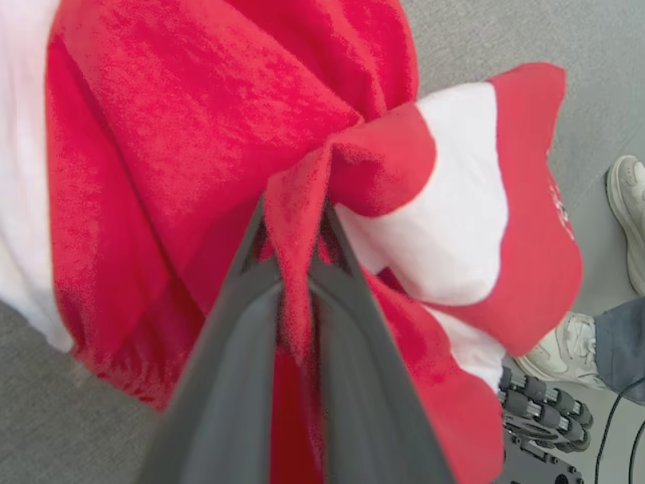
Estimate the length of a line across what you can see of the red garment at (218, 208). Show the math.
Real size ≈ 15.3 cm
Edges: (83, 361), (399, 4)
Size in pixels = √((399 − 83)² + (361 − 4)²) = 477 px
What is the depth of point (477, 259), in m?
0.123
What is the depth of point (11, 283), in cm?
11.1
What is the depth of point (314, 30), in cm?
15.7
